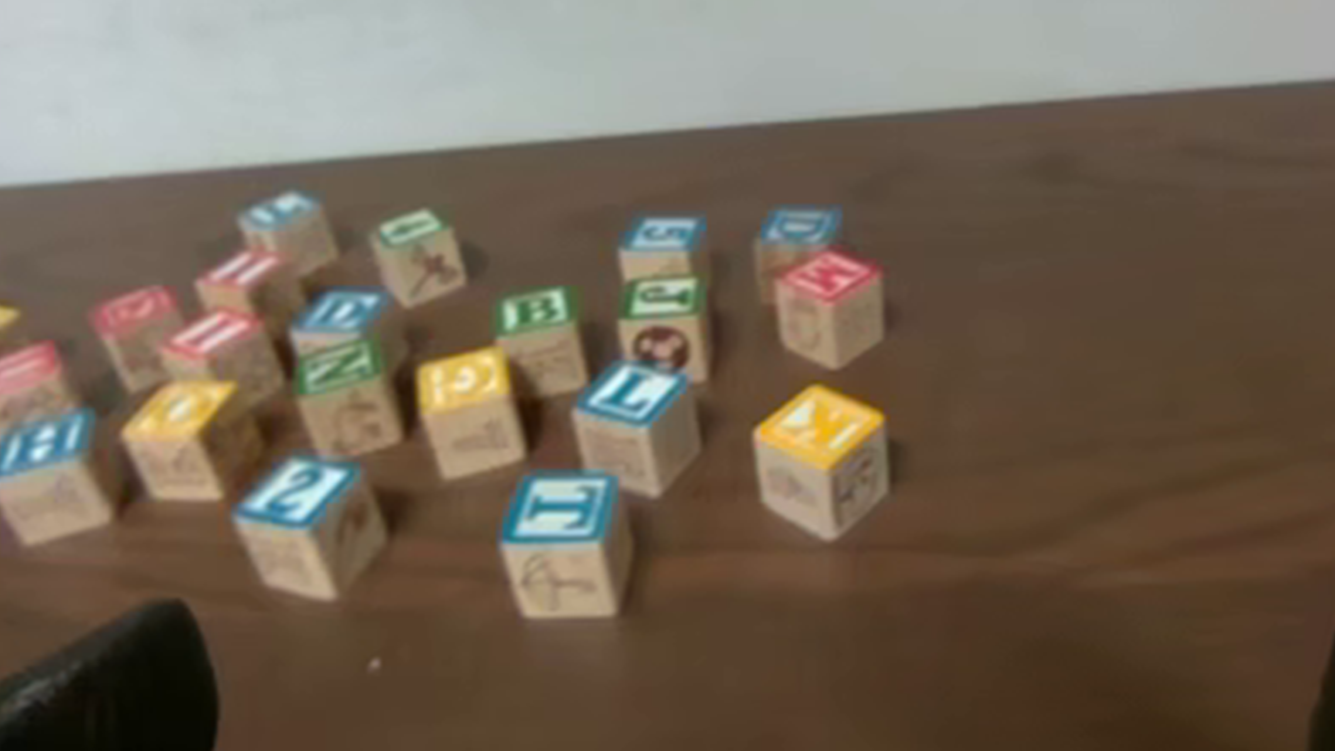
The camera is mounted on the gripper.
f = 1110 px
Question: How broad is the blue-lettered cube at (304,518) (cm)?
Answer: 4.5

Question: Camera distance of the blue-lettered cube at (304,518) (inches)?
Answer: 12.8

